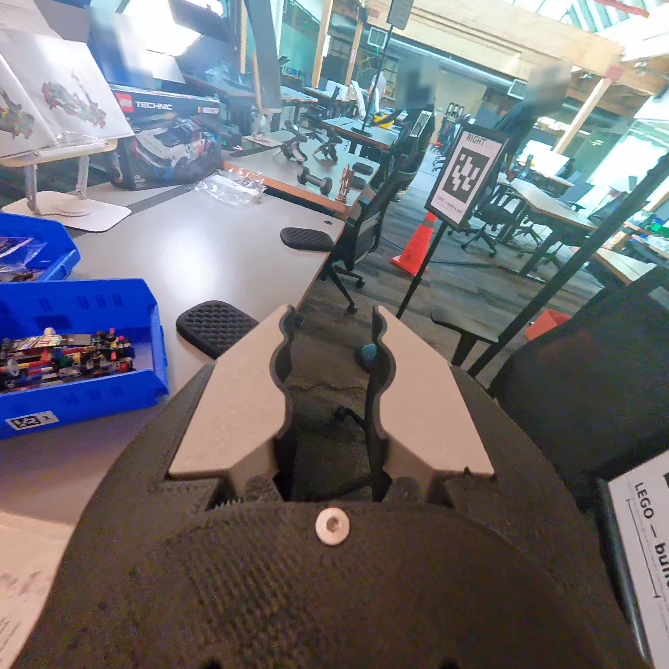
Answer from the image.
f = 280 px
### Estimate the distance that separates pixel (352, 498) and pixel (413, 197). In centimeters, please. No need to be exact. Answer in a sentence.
Going straight from pixel (352, 498) to pixel (413, 197) covers 507 cm.

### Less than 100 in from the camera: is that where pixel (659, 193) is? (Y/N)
N

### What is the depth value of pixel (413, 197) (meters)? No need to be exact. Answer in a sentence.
The range from the camera to pixel (413, 197) is 4.93 m.

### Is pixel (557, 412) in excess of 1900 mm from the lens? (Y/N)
N

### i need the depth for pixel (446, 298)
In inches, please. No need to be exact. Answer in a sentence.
The depth of pixel (446, 298) is 100 in.

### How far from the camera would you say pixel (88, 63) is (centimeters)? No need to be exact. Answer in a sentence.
Along the camera's viewing axis, pixel (88, 63) is 70 cm out.

